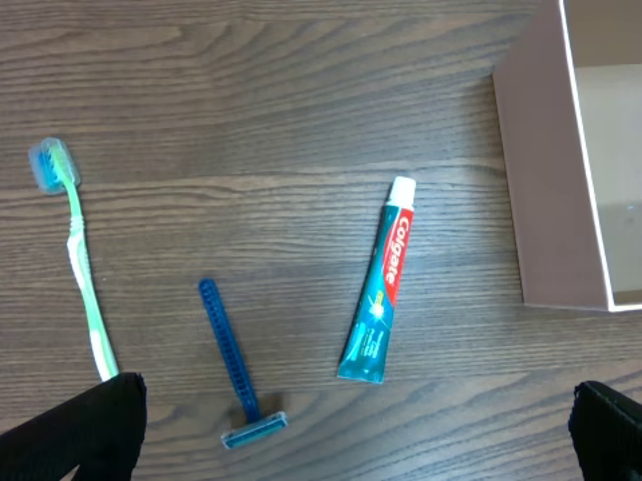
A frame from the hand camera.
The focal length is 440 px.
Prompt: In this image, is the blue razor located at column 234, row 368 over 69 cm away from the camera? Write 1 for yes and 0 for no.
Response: 0

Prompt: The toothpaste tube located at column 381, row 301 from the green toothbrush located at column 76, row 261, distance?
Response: Best guess: 21.5 cm.

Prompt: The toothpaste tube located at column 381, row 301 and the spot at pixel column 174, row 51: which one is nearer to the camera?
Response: The toothpaste tube located at column 381, row 301 is in front.

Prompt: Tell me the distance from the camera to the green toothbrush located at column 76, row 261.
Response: 31.9 cm.

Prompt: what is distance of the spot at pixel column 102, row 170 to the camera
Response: Depth: 33.5 cm.

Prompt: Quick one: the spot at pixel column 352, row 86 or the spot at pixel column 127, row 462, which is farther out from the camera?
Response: It would be the spot at pixel column 352, row 86.

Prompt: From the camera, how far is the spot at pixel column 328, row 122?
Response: Roughly 33.3 cm from the viewpoint.

